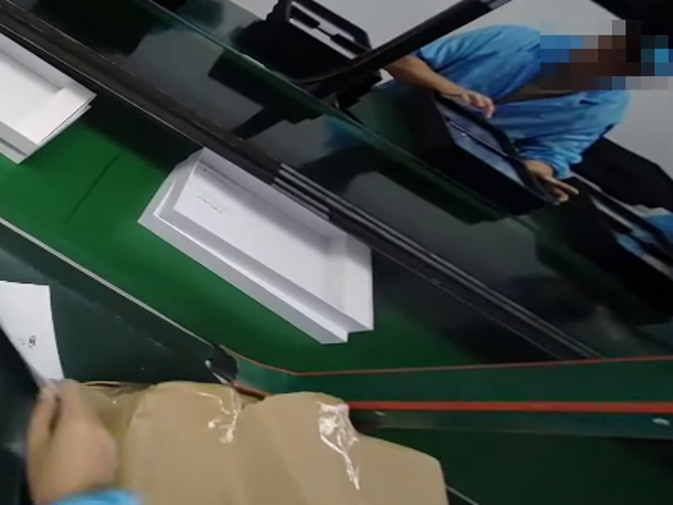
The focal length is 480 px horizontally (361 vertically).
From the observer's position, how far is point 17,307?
1.375 ft

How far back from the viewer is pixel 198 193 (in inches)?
27.37

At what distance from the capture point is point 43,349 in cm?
45.3

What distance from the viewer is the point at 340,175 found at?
80.96 inches

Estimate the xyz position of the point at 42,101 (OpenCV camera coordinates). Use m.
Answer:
(-0.294, -0.232, 0.517)

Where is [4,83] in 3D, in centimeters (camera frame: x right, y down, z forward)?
(-33.4, -25.9, 48.3)

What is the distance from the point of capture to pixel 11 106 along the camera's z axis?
1.543ft

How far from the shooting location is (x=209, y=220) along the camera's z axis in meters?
0.673

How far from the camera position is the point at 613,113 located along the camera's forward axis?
79.93 inches

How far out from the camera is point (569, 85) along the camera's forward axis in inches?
74.39

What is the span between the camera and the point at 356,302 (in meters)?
0.806
